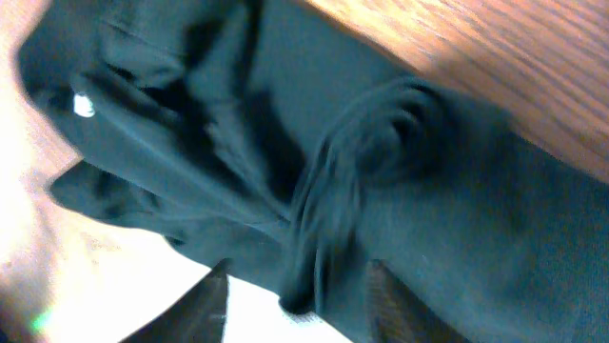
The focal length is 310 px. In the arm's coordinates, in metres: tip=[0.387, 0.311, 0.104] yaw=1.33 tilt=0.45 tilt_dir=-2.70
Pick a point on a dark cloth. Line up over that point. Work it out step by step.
Dark cloth: pixel (273, 148)
Where the gripper would land: (344, 221)
Gap right in the picture: about -0.042 m
Gap up in the picture: about 0.040 m
Picture right, in the arm's axes = (cos(yaw), sin(yaw)) = (cos(1.33), sin(1.33)) = (0.238, 0.971)
Picture up, in the arm's axes = (-sin(yaw), cos(yaw)) = (-0.971, 0.238)
Move = gap right * picture right + gap up * picture up = -0.042 * (0.238, 0.971) + 0.040 * (-0.971, 0.238) = (-0.049, -0.031) m
Goal = tip + move = (0.387, 0.311) + (-0.049, -0.031) = (0.338, 0.280) m
Distance to move = sqrt((-0.049)^2 + (-0.031)^2) = 0.058 m
Lined up to begin with (within 0.02 m)? 0.058 >= 0.02, so no
